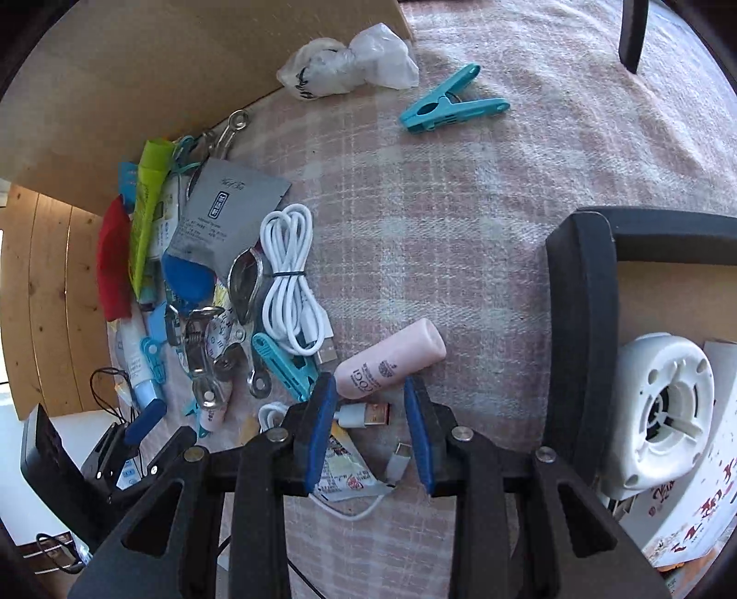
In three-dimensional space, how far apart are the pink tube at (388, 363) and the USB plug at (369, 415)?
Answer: around 1.5 inches
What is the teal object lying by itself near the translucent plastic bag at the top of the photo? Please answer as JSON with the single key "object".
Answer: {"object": "clip"}
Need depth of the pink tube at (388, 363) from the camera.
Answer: around 4.7 inches
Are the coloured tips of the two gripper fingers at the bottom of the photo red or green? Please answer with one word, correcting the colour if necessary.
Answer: Blue
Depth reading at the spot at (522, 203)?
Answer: around 4.3 inches
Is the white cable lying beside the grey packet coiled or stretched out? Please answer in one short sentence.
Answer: The white cable is coiled and fastened with a dark tie.
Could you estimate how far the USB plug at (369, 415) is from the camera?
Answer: around 5.5 inches
